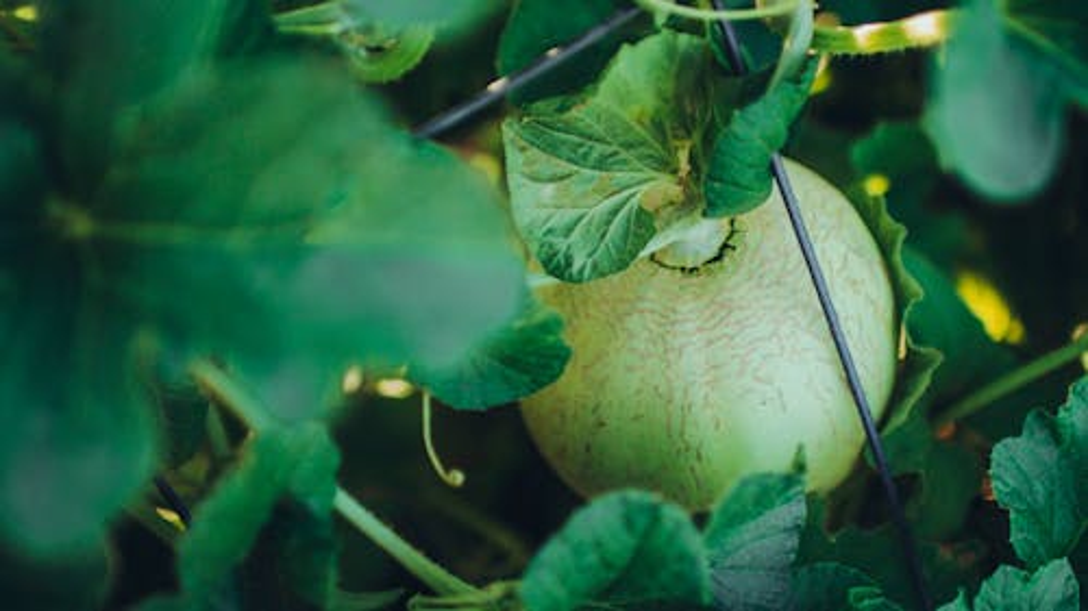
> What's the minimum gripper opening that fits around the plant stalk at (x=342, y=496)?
7 mm
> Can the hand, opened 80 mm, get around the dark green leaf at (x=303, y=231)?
No
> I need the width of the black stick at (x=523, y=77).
5 mm
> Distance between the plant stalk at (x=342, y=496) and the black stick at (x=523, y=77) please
178 mm
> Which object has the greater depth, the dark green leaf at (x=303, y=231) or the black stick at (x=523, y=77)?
The black stick
